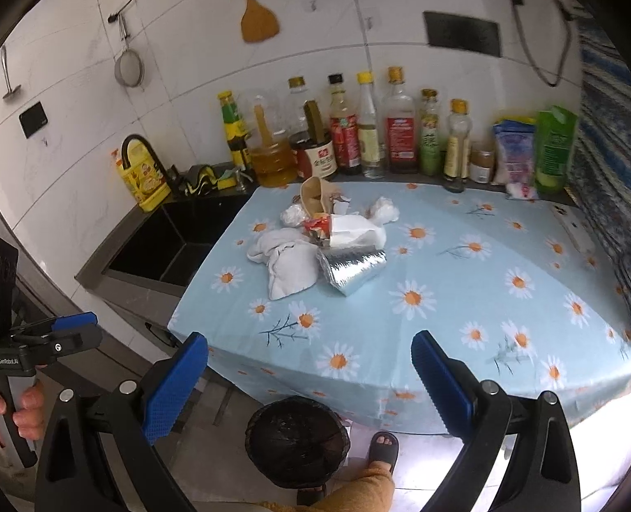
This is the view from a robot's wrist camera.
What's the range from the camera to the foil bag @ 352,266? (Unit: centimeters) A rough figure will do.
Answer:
32
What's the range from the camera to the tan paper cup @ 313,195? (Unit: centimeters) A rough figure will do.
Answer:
45
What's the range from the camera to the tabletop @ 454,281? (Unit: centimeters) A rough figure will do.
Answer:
33
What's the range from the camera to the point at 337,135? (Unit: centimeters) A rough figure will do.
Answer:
52
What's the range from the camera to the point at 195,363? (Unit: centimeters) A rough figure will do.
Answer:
9
